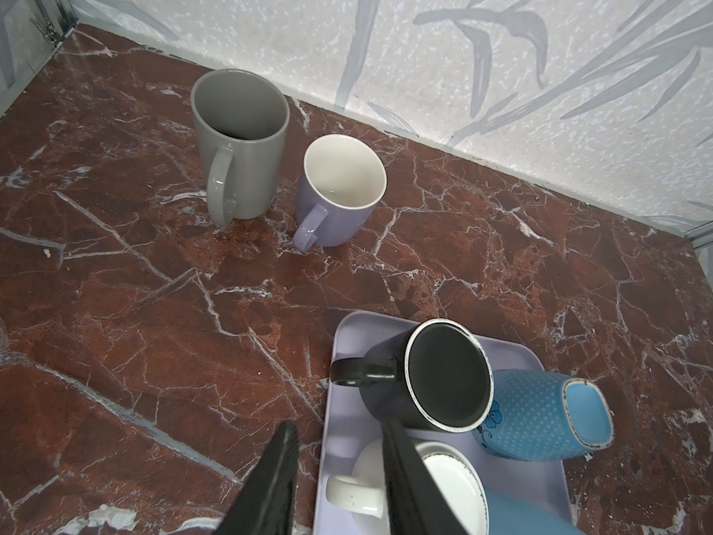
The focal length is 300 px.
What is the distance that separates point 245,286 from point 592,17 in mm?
508

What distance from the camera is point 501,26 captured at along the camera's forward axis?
390 mm

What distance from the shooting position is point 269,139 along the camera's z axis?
0.248 m

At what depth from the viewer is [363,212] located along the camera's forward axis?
29.8cm

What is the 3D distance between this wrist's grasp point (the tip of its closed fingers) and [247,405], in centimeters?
20.8

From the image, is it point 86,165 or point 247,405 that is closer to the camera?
point 247,405

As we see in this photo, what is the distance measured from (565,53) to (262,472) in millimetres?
551

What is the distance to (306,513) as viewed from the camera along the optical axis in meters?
0.253

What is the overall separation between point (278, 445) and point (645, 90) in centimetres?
63.5

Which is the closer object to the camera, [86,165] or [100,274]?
[100,274]

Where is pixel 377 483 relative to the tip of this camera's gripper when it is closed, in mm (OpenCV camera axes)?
(21, 100, 131)

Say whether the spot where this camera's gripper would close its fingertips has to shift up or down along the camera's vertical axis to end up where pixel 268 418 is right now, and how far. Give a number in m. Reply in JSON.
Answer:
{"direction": "down", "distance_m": 0.078}

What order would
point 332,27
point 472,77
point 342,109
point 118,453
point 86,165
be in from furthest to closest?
point 342,109, point 472,77, point 332,27, point 86,165, point 118,453

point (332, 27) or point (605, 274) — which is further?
point (605, 274)

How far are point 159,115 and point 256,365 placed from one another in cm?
30.4

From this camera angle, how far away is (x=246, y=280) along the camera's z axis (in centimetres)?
31.0

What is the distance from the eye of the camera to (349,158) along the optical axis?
334 millimetres

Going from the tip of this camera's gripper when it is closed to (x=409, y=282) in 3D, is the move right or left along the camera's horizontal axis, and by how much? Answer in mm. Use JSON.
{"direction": "right", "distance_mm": 71}

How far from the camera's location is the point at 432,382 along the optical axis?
231 millimetres

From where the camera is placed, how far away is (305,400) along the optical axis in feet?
0.942

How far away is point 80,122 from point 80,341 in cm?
22.9

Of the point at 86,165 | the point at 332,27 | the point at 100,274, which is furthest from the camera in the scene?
the point at 332,27

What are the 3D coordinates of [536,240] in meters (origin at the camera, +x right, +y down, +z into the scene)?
(0.284, -0.040, 0.492)

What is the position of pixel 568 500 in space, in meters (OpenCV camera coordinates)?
(0.219, 0.225, 0.324)

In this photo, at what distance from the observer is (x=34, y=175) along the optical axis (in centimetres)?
27.6

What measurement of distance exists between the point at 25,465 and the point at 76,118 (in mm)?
315

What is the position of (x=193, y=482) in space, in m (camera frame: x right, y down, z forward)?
(-0.132, 0.161, 0.234)
